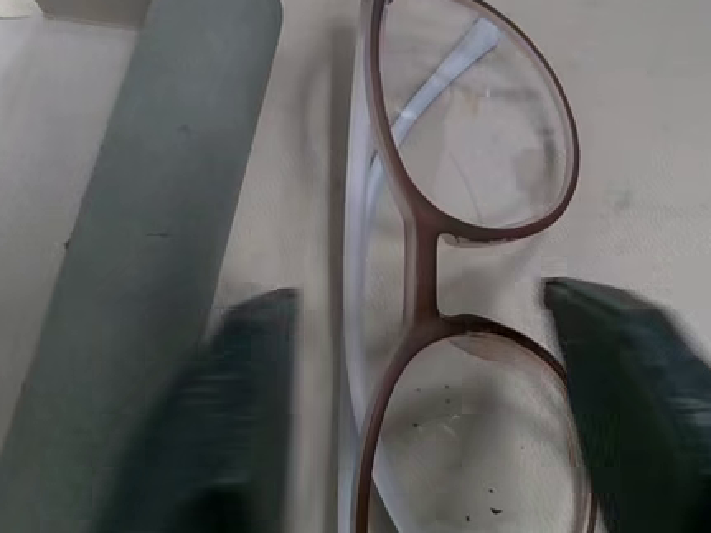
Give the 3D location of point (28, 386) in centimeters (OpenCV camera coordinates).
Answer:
(-4.9, 1.8, 9.7)

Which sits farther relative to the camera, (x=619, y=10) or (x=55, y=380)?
(x=619, y=10)

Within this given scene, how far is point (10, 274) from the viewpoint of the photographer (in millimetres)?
132

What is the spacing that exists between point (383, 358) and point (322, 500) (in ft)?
0.09

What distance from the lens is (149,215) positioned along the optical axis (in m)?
0.10

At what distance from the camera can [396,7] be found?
14.1cm

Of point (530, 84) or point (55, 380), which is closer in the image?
point (55, 380)

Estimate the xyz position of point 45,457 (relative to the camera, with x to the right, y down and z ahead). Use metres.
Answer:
(-0.044, 0.027, 0.094)

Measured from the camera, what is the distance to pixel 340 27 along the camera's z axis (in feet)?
0.47

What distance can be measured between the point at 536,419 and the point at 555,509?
0.01m

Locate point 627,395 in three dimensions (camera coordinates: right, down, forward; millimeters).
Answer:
(32, 15, 76)

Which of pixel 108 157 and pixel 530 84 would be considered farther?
pixel 530 84

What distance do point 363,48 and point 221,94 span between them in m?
0.03

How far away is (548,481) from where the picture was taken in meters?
0.11

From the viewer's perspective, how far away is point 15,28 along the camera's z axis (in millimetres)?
149

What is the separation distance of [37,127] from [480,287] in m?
0.10

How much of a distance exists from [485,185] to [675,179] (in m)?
0.04

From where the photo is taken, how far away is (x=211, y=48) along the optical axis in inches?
4.52

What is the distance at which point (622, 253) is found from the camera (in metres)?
0.12

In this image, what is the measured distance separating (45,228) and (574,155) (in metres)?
0.11

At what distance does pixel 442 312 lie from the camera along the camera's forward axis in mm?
122
